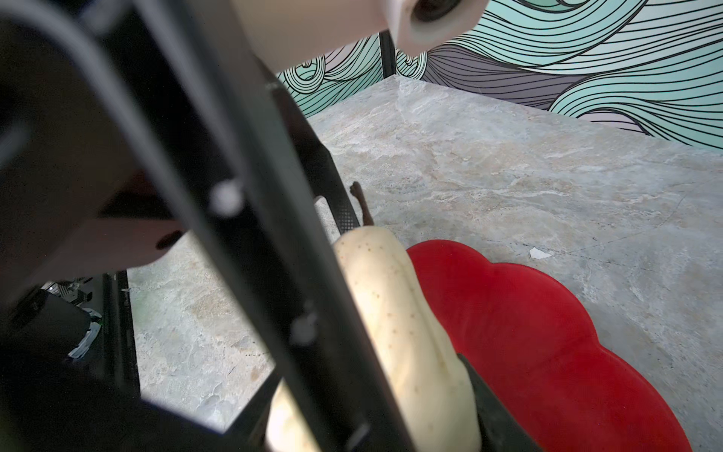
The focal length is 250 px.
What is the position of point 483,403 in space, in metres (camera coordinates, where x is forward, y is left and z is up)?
(0.068, -0.030, -0.046)

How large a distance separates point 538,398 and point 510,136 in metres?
0.39

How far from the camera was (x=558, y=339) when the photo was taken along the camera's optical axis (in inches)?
7.80

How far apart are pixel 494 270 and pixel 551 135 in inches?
13.07

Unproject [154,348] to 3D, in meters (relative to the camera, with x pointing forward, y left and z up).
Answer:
(0.281, 0.242, -0.130)

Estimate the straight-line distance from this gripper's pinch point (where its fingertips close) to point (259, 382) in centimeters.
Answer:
20.3

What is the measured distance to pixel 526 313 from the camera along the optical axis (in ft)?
0.71

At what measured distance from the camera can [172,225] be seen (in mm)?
80

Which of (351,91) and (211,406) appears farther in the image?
(351,91)

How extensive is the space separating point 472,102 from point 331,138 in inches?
12.38

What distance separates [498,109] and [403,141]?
209 mm

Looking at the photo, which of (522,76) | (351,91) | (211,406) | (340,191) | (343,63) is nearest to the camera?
(340,191)

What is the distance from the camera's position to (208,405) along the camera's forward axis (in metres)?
0.23

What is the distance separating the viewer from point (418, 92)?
0.62 metres

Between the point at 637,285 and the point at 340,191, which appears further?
the point at 637,285

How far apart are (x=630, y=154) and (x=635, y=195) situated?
3.55 inches

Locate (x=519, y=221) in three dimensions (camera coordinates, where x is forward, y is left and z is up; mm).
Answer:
(323, -187, 1)

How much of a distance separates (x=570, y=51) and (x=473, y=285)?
464 millimetres

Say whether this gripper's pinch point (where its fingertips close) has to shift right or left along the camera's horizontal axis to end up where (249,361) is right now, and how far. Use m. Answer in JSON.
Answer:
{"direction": "left", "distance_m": 0.123}

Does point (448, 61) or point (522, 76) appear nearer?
point (522, 76)

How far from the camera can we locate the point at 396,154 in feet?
1.51

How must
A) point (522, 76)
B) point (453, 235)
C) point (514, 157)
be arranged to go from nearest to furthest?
1. point (453, 235)
2. point (514, 157)
3. point (522, 76)

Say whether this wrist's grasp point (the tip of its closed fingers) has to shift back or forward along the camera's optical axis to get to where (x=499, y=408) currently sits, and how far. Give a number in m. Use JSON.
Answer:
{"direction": "back", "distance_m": 0.027}

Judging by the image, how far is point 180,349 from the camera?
0.902 ft

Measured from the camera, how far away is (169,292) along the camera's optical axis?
12.94 inches

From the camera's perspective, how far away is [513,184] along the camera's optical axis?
0.37m

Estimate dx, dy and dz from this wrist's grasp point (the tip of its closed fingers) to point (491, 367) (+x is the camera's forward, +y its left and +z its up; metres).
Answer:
(0.125, -0.104, -0.066)
